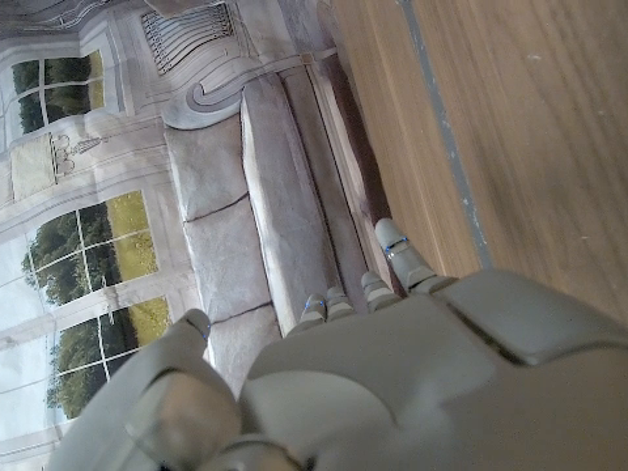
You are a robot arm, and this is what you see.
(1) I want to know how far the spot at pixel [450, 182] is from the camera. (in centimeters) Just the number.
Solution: 26.9
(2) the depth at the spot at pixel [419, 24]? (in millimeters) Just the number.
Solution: 256
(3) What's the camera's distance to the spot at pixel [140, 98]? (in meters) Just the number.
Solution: 0.585
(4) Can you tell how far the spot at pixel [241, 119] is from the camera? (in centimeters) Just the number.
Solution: 55.4
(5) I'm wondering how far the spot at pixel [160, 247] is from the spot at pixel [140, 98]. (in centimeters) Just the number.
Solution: 30.0
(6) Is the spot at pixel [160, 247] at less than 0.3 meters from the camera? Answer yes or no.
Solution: No
